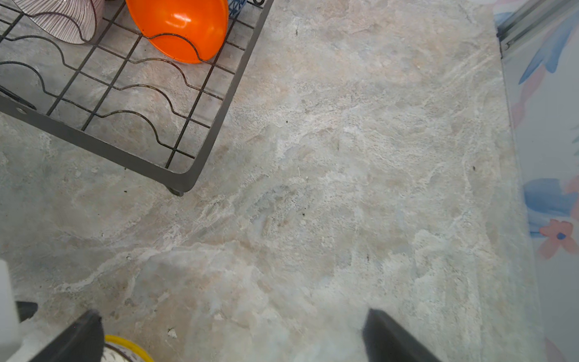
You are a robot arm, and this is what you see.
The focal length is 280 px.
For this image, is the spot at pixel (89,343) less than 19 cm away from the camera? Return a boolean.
True
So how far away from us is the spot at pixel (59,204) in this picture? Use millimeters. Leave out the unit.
232
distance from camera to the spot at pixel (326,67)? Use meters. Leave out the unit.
0.376
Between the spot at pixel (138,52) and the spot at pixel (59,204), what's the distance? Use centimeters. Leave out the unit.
18.0
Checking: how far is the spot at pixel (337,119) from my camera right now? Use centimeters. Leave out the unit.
35.7
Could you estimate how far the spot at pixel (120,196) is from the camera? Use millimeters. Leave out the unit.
252
